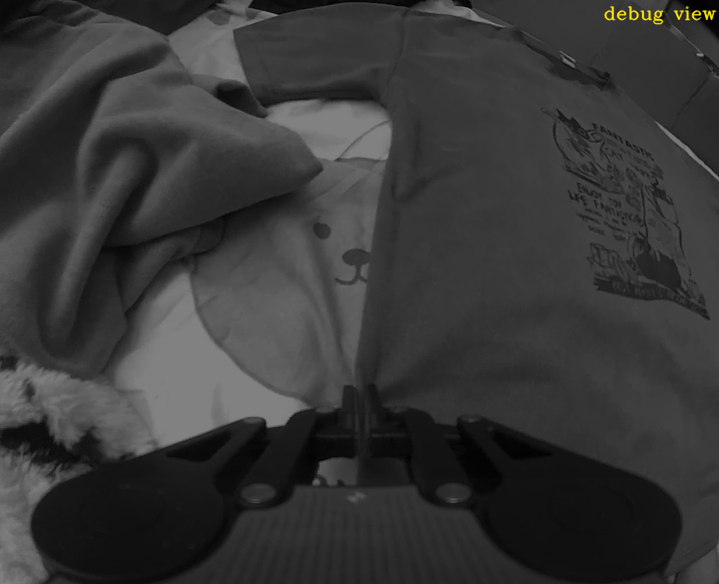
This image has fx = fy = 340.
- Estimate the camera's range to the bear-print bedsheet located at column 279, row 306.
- 7 in.
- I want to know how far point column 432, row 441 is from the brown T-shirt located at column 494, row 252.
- 6 in.
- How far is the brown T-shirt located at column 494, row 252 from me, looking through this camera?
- 8 in.
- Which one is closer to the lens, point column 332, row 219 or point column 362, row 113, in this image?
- Point column 332, row 219.
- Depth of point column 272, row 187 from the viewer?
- 6 in.
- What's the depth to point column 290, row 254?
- 7 in.
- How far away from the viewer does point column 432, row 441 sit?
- 3 in.
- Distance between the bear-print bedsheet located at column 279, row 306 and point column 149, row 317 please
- 3 in.
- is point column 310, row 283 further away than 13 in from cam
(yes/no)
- No.
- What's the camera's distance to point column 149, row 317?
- 6 in.
